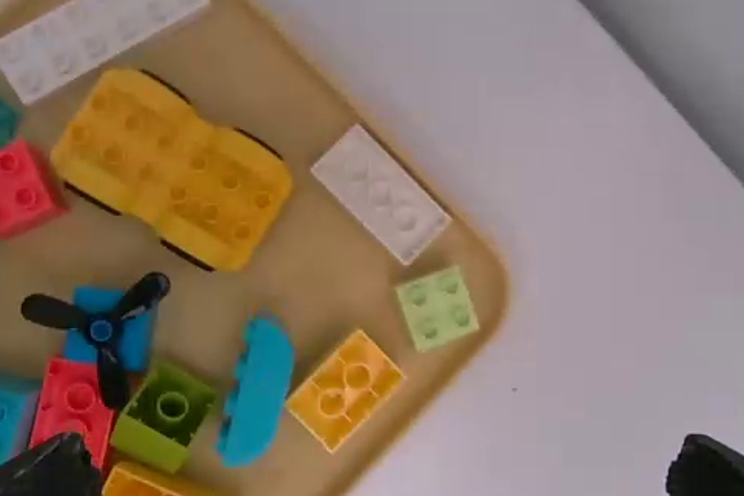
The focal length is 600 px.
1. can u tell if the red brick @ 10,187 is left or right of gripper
Left, I think.
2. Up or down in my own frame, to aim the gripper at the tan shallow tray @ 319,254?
Move the gripper down.
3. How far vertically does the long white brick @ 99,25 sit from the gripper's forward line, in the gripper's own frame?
Around 4.6 centimeters up, I think.
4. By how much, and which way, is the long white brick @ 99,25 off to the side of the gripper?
That's 12.8 centimeters to the left.
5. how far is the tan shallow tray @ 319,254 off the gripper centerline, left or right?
Something like 2.8 centimeters to the left.
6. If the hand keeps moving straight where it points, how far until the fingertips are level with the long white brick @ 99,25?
Estimated 22.3 centimeters.
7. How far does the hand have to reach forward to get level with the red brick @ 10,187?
Approximately 17.2 centimeters.
